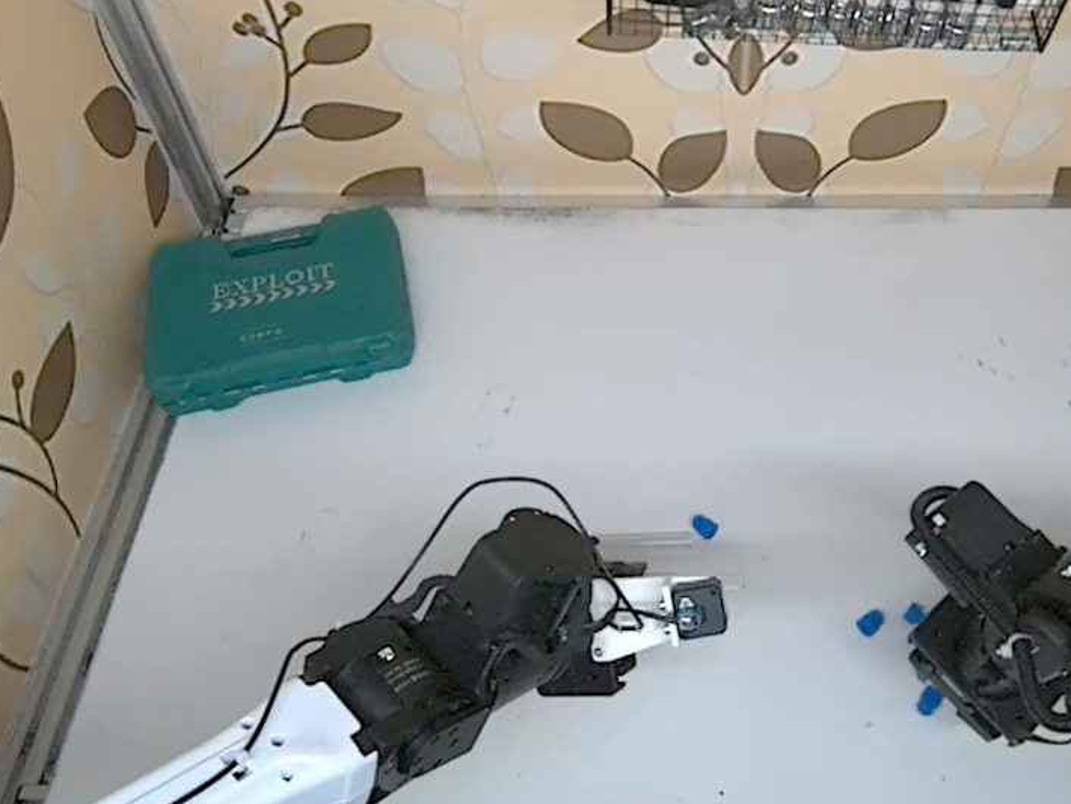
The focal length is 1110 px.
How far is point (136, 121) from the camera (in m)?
1.130
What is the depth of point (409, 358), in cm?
109.0
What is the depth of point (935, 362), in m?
1.090
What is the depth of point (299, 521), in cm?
99.3
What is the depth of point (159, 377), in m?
1.025
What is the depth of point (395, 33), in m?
1.089
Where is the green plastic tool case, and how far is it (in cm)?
(246, 313), 107.4 cm
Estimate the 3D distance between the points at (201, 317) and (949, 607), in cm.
73.8
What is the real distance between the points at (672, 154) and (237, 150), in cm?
47.6
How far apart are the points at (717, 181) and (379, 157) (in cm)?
37.5
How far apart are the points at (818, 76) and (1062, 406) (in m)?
0.408
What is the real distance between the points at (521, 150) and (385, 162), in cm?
15.5
